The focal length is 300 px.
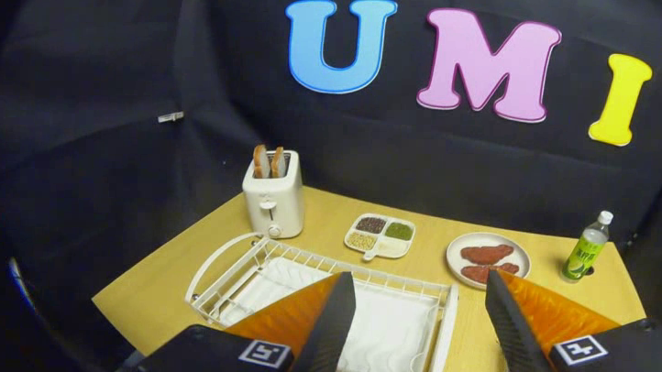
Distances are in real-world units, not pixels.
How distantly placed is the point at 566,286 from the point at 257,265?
2.190ft

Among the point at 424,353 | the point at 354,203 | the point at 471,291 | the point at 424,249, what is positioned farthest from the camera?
the point at 354,203

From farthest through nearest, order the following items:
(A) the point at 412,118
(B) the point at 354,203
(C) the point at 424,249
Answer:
(B) the point at 354,203 → (A) the point at 412,118 → (C) the point at 424,249

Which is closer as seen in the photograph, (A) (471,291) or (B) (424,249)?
(A) (471,291)

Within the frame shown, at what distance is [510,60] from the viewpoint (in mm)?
589

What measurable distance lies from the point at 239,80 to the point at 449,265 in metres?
0.887

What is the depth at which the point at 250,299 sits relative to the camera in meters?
0.528

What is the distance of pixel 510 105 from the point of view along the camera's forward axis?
0.644m

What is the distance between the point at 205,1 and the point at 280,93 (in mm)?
531

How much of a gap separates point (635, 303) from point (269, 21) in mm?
1316

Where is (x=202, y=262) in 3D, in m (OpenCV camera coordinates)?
(-0.304, 0.198, 0.622)

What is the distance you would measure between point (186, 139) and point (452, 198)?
950 mm

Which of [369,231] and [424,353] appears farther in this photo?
[369,231]

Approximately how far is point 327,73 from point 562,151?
0.716m

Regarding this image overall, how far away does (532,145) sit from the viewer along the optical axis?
66.7 centimetres

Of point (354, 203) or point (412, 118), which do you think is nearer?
point (412, 118)

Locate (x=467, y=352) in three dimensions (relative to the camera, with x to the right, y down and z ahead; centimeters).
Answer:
(19.3, 32.5, 38.8)

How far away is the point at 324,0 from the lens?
702 millimetres

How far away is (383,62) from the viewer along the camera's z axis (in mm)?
726

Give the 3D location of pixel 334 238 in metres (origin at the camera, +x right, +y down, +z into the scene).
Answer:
(0.003, 0.144, 0.717)

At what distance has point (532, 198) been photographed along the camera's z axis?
2.402 ft

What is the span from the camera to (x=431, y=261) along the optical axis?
2.038 feet

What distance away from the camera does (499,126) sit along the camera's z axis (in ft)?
2.239
